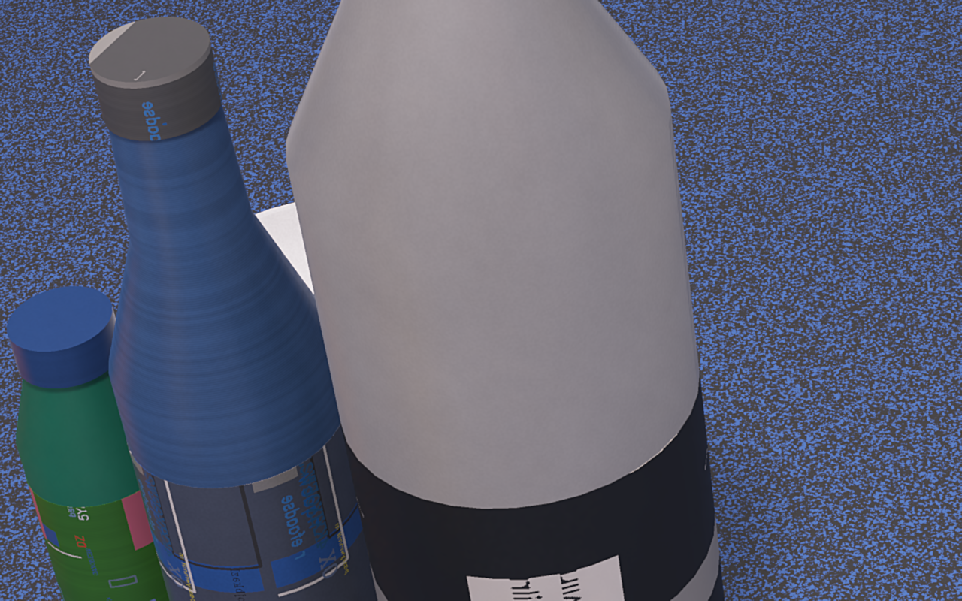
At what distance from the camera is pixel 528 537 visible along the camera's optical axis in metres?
0.649

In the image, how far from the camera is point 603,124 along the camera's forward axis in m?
0.604

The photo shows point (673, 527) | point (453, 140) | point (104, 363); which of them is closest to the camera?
point (453, 140)

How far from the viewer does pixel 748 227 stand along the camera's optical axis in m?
0.985

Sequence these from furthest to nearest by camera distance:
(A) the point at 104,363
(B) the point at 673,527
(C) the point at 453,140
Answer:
1. (A) the point at 104,363
2. (B) the point at 673,527
3. (C) the point at 453,140

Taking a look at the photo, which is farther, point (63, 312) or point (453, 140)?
point (63, 312)

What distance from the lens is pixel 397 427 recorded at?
640 millimetres

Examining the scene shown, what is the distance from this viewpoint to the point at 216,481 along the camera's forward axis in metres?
0.725

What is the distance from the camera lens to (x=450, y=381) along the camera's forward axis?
0.623 meters

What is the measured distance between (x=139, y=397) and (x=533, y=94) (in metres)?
0.173

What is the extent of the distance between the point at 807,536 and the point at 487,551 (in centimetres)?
22.3

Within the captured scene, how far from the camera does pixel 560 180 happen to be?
0.599m

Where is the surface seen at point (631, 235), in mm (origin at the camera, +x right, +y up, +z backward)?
(33, 14, -615)

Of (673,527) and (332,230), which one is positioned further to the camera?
(673,527)

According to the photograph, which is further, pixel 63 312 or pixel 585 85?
pixel 63 312

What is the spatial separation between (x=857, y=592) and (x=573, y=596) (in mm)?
192

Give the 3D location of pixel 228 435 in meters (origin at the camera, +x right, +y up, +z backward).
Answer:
(-0.065, -0.035, -0.716)

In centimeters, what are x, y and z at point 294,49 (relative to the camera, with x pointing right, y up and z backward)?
(-7.5, 10.1, -112.5)

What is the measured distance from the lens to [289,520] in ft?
2.419

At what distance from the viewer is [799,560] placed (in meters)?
0.844

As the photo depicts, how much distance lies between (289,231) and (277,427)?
9.16 inches

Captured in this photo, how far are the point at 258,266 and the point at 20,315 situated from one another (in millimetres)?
102

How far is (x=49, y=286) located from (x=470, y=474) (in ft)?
1.336
